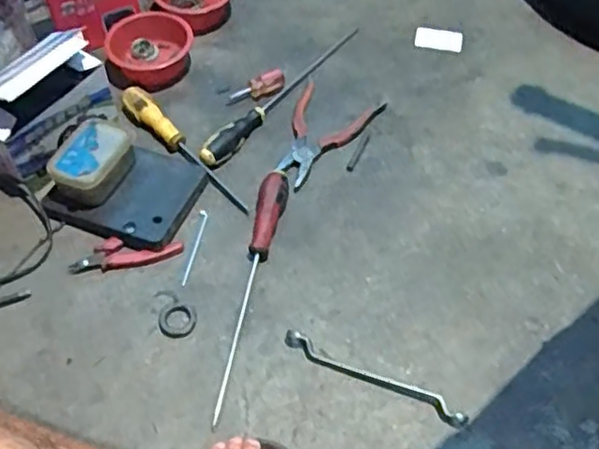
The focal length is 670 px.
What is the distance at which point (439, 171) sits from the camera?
86.4cm

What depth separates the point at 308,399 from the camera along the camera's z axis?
682 mm

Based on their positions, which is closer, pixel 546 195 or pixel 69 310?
pixel 69 310

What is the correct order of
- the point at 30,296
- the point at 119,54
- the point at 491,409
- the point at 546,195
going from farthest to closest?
1. the point at 119,54
2. the point at 546,195
3. the point at 30,296
4. the point at 491,409

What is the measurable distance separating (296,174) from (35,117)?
12.65 inches

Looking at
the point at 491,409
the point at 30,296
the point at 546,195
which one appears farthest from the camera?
the point at 546,195

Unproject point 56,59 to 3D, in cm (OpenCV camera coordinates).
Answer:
(-28.0, -19.0, 75.9)

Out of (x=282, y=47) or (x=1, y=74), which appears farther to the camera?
(x=282, y=47)

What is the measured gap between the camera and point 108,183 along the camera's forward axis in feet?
2.632

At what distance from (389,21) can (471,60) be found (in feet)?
0.472

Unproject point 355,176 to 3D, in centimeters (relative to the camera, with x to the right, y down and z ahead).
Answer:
(7.2, -6.1, 85.8)

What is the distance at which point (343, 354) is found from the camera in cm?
72.1

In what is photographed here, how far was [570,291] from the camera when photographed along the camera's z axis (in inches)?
30.14

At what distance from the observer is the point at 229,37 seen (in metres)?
1.014

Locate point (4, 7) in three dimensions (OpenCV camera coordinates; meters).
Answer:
(-0.362, -0.267, 0.805)

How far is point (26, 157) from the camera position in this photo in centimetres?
79.6

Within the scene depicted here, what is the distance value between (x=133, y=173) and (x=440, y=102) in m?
0.437

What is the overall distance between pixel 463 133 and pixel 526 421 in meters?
0.389

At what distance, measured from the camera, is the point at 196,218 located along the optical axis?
81.0 centimetres

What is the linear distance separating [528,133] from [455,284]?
271 millimetres

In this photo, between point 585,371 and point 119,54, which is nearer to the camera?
point 585,371

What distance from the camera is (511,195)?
848 millimetres

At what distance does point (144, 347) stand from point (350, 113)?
42.9 centimetres
